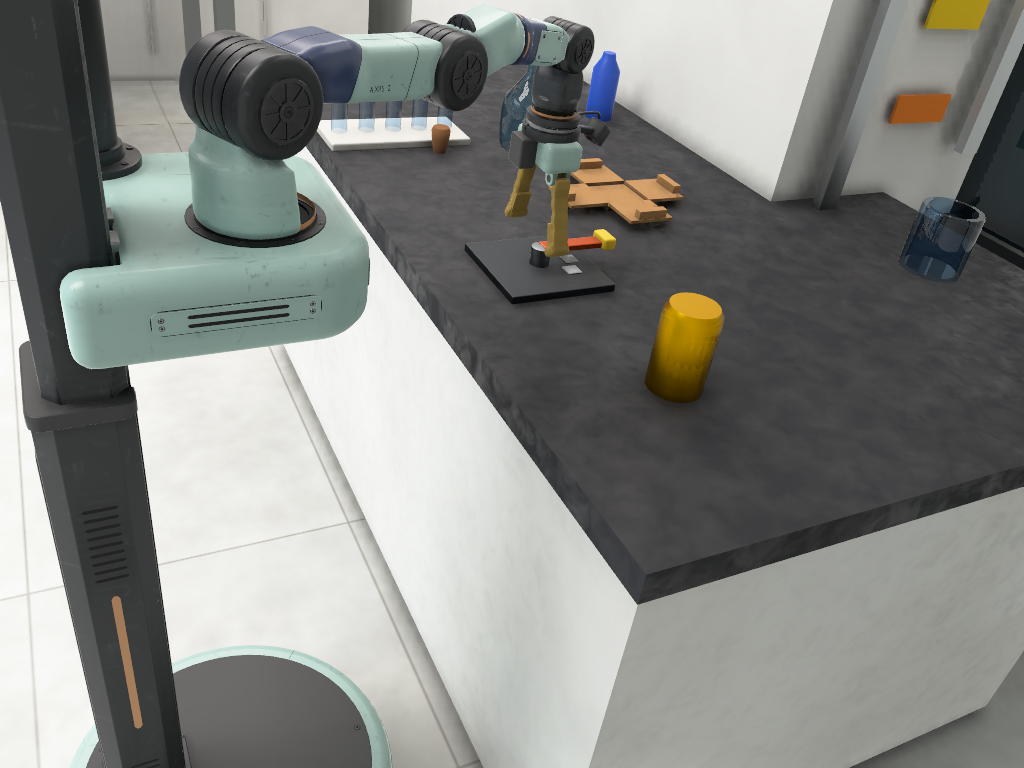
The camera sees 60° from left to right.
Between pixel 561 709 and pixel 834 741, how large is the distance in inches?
21.72

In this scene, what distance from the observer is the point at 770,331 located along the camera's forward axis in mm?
1206

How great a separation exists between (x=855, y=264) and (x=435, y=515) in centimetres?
78.5

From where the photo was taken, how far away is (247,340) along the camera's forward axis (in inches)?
28.69

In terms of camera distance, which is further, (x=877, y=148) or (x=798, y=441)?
(x=877, y=148)

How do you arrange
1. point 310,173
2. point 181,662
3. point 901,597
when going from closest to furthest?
1. point 310,173
2. point 901,597
3. point 181,662

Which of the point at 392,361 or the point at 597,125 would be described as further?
the point at 392,361

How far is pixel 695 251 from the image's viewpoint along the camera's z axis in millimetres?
1388

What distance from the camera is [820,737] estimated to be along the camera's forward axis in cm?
137.8

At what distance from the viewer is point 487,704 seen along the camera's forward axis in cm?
137.5

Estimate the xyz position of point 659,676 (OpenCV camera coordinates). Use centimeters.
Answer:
(17.0, 33.8, 103.4)

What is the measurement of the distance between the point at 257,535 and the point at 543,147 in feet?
3.666

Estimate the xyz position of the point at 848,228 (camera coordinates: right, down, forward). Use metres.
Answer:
(0.581, -0.269, 1.546)

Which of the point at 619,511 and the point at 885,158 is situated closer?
the point at 619,511

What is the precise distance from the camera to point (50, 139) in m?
0.623

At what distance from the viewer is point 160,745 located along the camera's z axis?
39.93 inches

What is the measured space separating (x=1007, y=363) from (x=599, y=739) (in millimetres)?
742

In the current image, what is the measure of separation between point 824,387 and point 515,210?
45.0 centimetres

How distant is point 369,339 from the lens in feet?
5.393

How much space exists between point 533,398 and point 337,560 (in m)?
0.928

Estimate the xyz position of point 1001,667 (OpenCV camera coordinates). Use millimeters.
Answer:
(862, 499, 1577)

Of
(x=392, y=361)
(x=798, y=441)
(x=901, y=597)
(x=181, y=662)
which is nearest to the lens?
(x=798, y=441)

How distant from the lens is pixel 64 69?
23.80 inches
